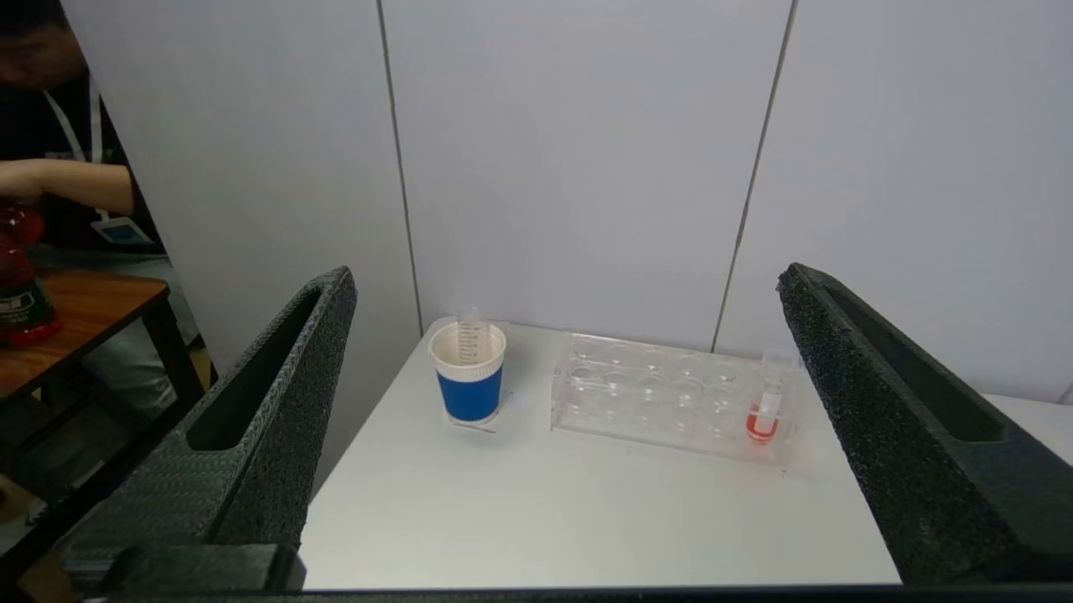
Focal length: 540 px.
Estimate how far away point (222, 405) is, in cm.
8.2
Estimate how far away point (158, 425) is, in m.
0.935
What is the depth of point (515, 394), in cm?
64.5
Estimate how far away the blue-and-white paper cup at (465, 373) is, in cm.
56.5
